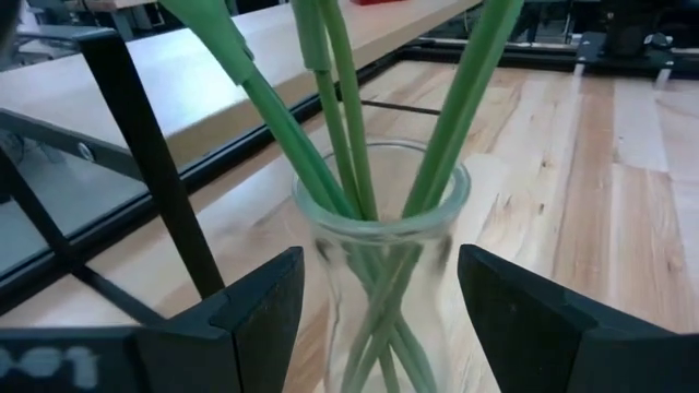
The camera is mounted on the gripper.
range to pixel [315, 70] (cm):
8.9
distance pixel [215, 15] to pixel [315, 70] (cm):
2.9
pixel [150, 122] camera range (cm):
10.3
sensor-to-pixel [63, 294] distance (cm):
26.0
